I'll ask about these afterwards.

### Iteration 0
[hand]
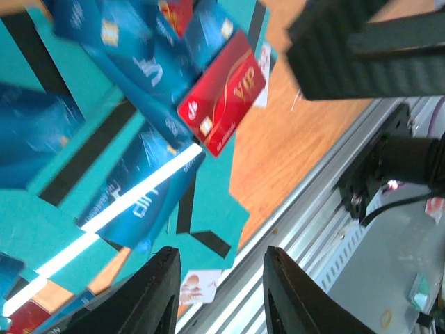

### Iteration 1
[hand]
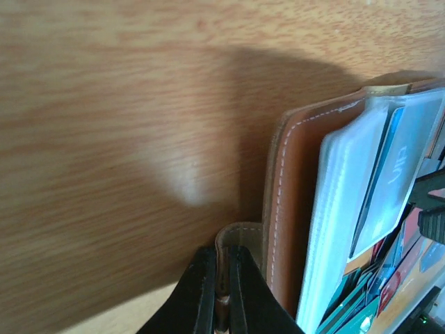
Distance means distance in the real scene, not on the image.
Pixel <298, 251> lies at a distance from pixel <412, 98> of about 9.3 cm.
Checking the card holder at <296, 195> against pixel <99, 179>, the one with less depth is pixel <99, 179>.
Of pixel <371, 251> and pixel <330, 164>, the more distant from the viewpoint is pixel <371, 251>.
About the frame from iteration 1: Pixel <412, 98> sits 12.6 cm from the camera.
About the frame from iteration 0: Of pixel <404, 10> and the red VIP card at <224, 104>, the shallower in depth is the red VIP card at <224, 104>.
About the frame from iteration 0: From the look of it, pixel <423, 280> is 56.9 cm from the camera.
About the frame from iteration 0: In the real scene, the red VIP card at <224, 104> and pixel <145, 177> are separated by 8.1 cm, point to point.
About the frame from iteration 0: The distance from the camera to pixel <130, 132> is 17.0 cm.
